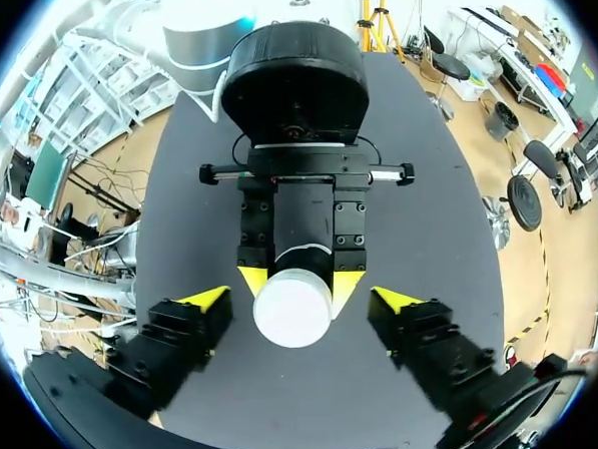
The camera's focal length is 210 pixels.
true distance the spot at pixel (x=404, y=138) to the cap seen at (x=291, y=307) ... 14.6 inches
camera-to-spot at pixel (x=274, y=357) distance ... 10.2 inches
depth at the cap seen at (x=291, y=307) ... 3.6 inches
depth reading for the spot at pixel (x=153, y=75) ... 49.1 inches
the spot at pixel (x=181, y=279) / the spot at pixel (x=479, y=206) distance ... 21.2 inches
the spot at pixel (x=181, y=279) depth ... 12.3 inches
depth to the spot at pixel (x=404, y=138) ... 13.2 inches
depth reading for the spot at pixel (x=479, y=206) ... 10.8 inches
